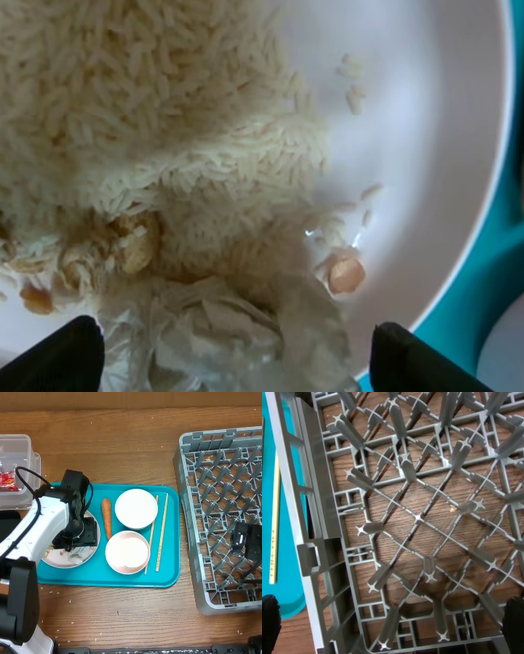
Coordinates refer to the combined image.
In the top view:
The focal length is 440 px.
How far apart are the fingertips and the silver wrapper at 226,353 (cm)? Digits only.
0.5
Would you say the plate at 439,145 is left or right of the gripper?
right
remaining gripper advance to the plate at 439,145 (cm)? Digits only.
2.3
